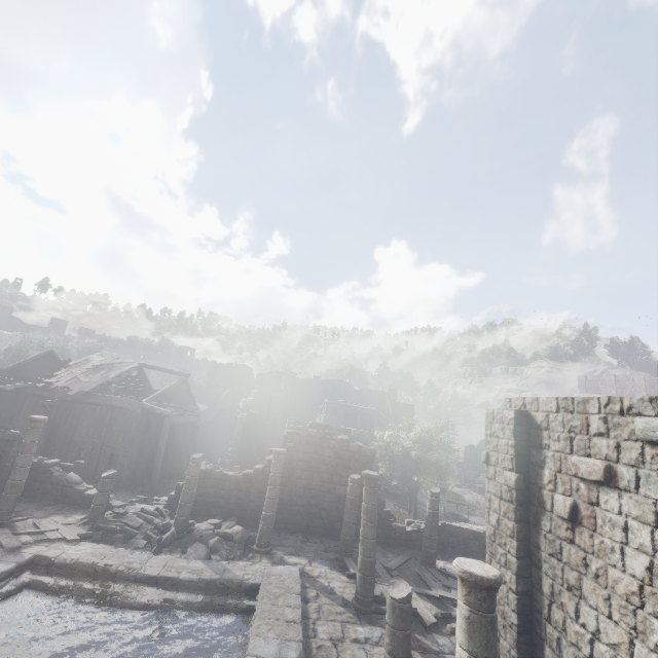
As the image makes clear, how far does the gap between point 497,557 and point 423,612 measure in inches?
166

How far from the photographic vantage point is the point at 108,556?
10.8 m

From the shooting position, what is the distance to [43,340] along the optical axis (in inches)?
2837

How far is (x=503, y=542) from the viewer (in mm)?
7832

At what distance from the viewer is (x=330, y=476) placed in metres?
16.8

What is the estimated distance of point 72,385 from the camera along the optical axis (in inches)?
997

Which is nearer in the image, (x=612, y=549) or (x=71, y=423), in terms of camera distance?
(x=612, y=549)

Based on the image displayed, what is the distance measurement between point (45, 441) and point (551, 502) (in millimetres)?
30405

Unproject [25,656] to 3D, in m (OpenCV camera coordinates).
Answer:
(-6.62, 7.13, 7.17)

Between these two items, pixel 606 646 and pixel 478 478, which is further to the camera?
pixel 478 478

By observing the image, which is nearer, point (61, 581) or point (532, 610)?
point (532, 610)

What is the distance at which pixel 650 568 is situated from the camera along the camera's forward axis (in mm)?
5016

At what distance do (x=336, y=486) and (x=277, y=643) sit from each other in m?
9.01

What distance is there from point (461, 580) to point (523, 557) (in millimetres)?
4097

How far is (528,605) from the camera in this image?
7.17 meters

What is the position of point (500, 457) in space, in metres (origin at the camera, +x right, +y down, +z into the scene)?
(4.35, 3.25, 8.36)

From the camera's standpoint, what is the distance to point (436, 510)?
565 inches

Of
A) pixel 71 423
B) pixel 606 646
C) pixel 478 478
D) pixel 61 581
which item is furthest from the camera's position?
pixel 478 478

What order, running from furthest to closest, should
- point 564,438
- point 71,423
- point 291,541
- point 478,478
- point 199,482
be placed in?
point 478,478
point 71,423
point 199,482
point 291,541
point 564,438

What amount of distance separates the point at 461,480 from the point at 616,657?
5020 cm

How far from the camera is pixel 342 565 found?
42.5 ft

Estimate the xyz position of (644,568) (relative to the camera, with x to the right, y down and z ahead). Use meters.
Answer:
(4.88, 3.70, 5.10)

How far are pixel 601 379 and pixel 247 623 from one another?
76.9m
